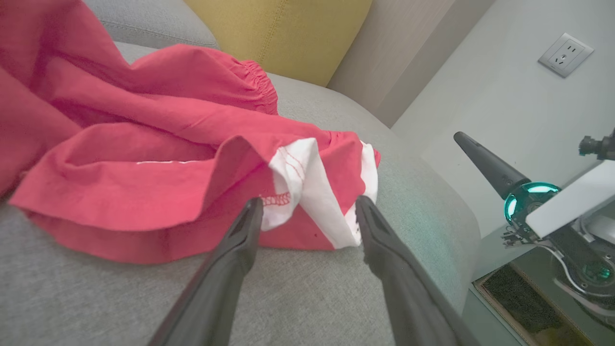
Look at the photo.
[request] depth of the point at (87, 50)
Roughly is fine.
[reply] Looks like 5 inches.
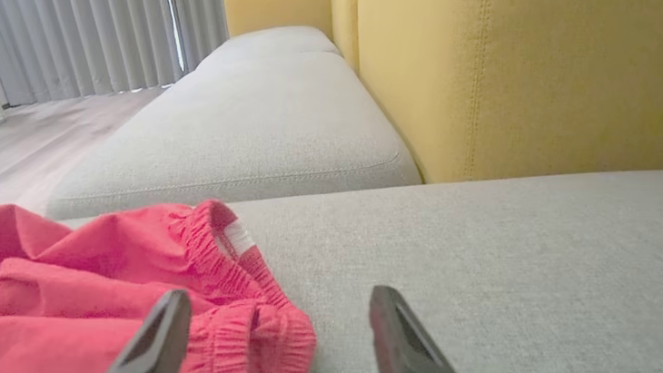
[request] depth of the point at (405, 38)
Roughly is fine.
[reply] Looks like 31 inches.
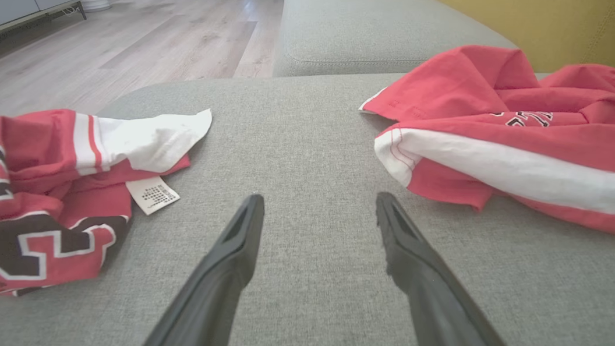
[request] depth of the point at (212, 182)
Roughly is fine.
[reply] Looks like 9 inches.
